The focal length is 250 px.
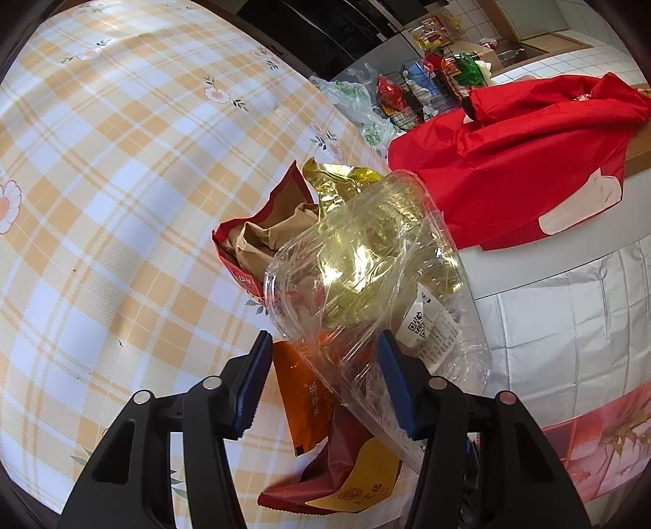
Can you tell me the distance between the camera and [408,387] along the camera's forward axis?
75 millimetres

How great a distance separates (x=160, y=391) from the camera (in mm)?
108

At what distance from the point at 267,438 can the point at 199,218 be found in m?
0.16

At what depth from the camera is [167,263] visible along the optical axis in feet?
0.44

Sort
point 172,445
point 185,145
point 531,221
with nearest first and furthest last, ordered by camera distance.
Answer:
point 172,445 → point 185,145 → point 531,221

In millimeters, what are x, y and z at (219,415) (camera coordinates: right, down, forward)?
(-32, 45, 64)

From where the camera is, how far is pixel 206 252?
6.17 inches

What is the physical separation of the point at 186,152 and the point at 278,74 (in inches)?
9.60

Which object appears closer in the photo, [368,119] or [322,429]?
[322,429]

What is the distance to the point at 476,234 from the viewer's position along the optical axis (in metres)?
0.52

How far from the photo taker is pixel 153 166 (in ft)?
0.45

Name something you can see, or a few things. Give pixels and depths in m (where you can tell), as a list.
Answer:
- red cloth (508, 162): 0.362 m
- red-and-yellow packet (349, 485): 0.104 m
- orange packet (308, 399): 0.127 m
- clear plastic clamshell (366, 276)
- gold wrapper (346, 183)
- checked table (101, 211)

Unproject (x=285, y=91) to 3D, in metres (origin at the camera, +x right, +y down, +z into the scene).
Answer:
(-0.054, -0.252, 0.285)

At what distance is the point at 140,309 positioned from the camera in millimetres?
115

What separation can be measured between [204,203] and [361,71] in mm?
1348

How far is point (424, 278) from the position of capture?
0.483 feet

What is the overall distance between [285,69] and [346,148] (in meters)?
0.18

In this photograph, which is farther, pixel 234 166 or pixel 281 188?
pixel 234 166
